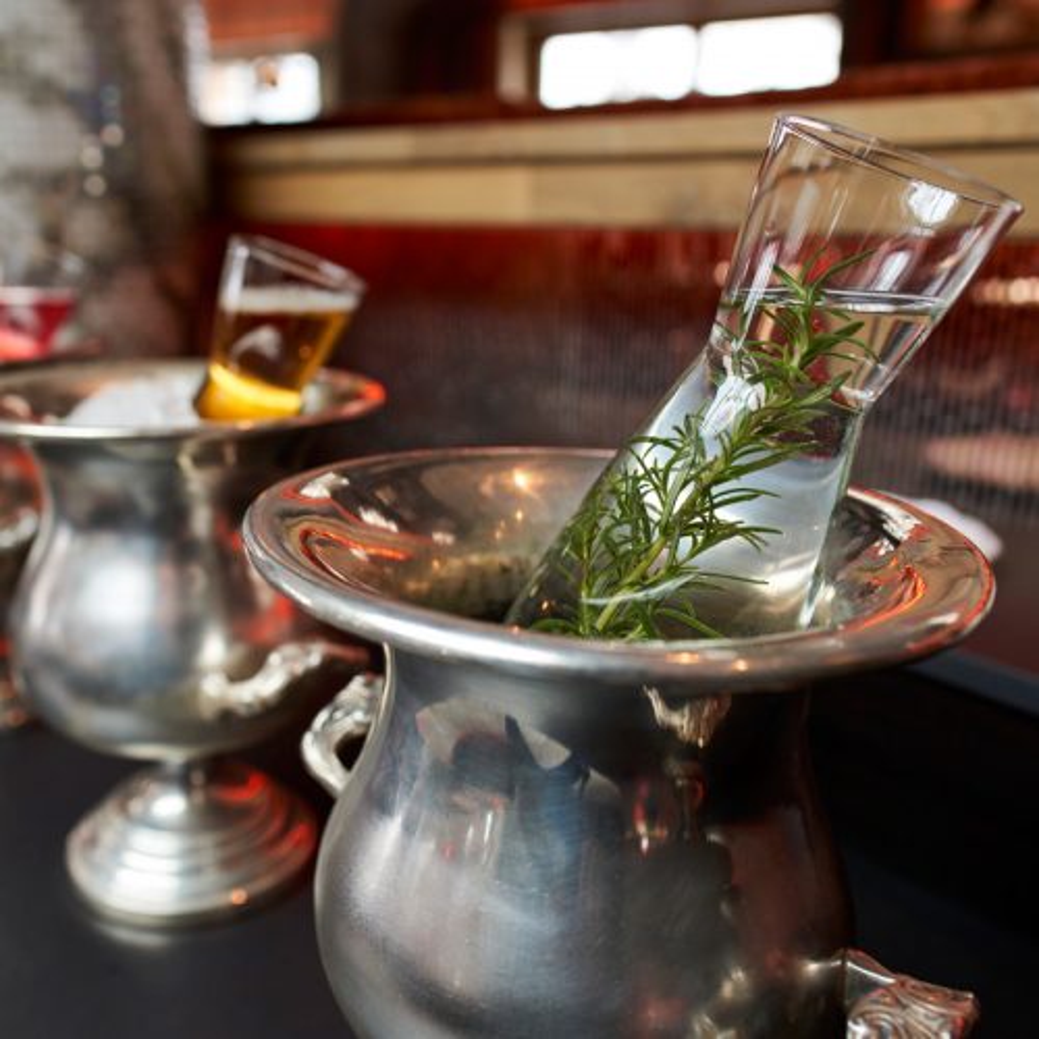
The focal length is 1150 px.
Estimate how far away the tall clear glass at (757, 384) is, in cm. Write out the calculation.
Edges: (903, 150), (635, 639)
Physical size ≈ 24.2 cm
Size in pixels = √((903 − 635)² + (639 − 150)²) = 558 px
Distance = focal length × physical size ÷ size in pixels = 1150 × 24.2 ÷ 558 = 49.9 cm
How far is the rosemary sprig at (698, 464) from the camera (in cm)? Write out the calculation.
Edges: (868, 253), (596, 639)
Physical size ≈ 20.6 cm
Size in pixels = √((868 − 596)² + (639 − 253)²) = 472 px
Distance = focal length × physical size ÷ size in pixels = 1150 × 20.6 ÷ 472 = 50.2 cm
